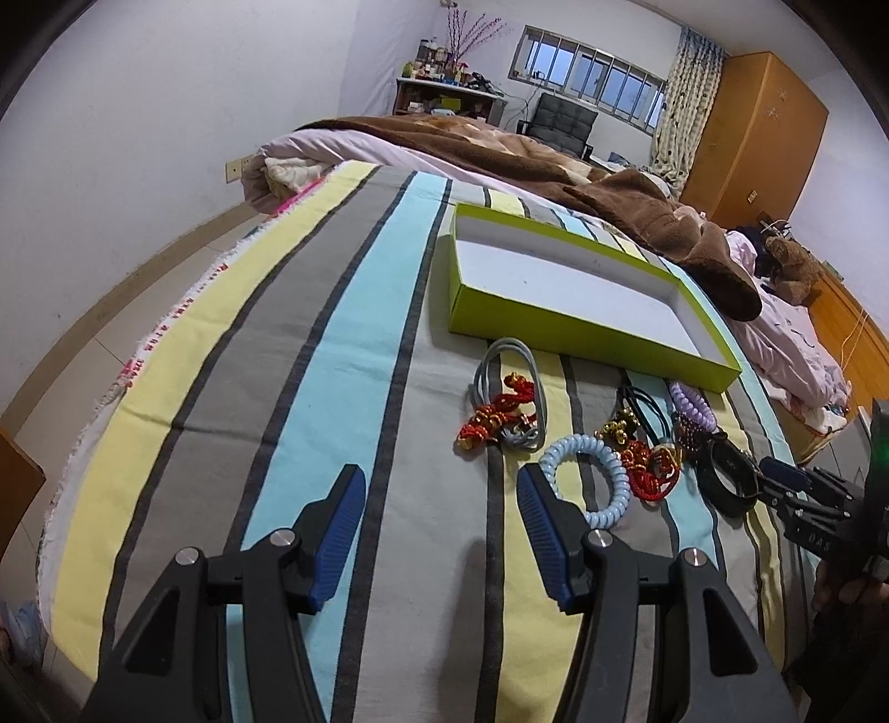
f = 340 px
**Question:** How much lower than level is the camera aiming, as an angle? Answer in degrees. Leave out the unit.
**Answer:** 44

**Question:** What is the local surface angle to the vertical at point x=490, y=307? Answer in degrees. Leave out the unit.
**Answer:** 1

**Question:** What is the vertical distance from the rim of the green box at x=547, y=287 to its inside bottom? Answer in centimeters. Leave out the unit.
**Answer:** 3

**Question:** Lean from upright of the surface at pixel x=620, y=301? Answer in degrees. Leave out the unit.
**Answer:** 89

